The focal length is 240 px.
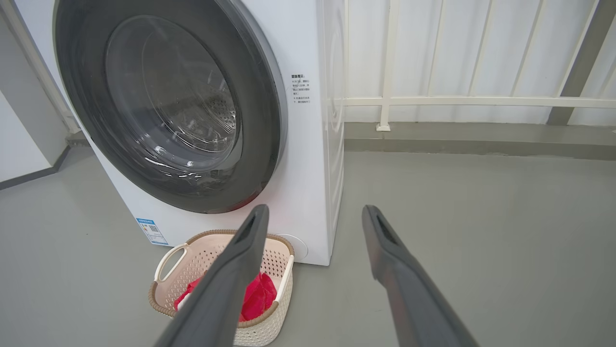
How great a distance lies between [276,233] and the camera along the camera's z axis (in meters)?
0.583

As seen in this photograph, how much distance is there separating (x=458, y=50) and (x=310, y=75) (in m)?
1.011

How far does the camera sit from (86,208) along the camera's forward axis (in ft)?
3.310

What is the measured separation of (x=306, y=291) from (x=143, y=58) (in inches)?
24.24

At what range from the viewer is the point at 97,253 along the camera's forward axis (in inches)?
30.29

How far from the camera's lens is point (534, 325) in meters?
0.447

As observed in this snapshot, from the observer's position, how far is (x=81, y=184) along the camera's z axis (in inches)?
47.81

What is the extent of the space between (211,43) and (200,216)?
427 millimetres

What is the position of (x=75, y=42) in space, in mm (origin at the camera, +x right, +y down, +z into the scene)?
(-398, -228, 395)

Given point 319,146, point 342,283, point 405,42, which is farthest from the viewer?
point 405,42

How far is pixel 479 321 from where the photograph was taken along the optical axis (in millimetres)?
469

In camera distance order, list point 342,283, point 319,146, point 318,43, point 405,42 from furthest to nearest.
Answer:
point 405,42
point 342,283
point 319,146
point 318,43

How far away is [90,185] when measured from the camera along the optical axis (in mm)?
1190

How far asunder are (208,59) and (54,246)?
3.164ft

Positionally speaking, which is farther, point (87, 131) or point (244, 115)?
point (87, 131)

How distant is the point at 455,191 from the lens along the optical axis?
846 mm

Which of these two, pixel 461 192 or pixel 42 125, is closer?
pixel 461 192

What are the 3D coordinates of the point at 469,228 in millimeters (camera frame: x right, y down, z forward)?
(488, 163, 689)

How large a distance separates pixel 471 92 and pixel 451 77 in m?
0.112

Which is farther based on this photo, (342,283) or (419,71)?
(419,71)

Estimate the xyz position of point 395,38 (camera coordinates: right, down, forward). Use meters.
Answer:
(0.380, -0.559, 0.971)

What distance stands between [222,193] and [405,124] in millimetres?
1106

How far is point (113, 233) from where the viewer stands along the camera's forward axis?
33.42 inches
